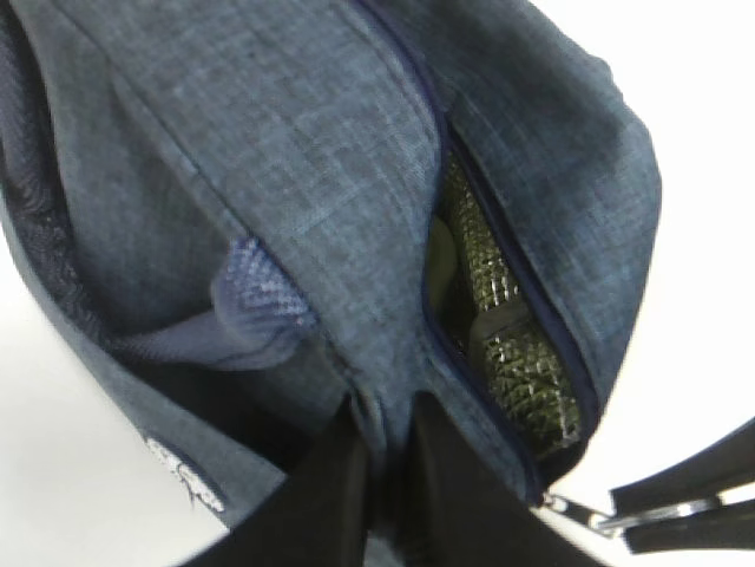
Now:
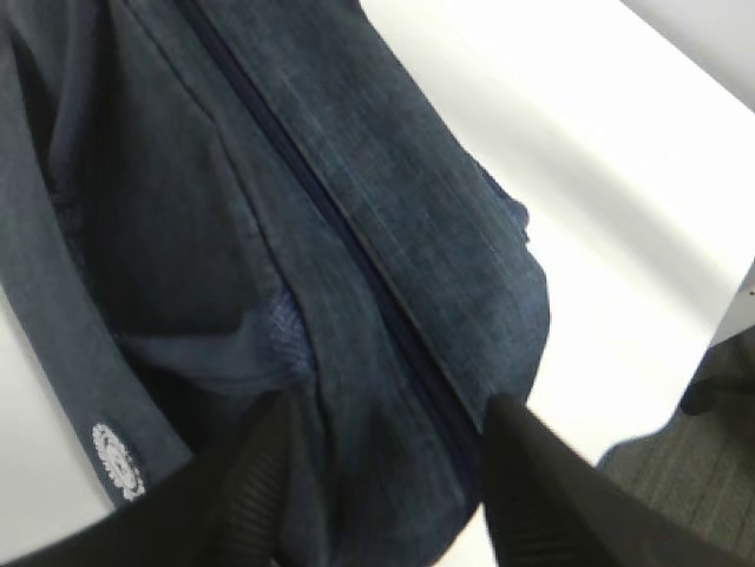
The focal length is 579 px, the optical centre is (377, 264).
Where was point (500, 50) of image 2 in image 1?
[657, 50]
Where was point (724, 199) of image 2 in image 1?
out of view
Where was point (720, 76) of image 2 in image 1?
out of view
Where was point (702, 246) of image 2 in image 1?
out of view
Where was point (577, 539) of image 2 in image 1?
on the gripper
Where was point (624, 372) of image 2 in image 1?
out of view
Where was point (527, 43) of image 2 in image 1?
[688, 41]
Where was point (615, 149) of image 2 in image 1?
out of view
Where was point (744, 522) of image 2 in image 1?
out of view
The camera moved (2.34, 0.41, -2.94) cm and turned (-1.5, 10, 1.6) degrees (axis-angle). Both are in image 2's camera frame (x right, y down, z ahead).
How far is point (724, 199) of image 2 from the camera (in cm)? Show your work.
Same point in image 1: out of view, so can't triangulate
Depth ≈ 50.5 cm
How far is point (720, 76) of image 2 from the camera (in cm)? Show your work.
Same point in image 1: out of view, so can't triangulate
Depth ≈ 61.8 cm
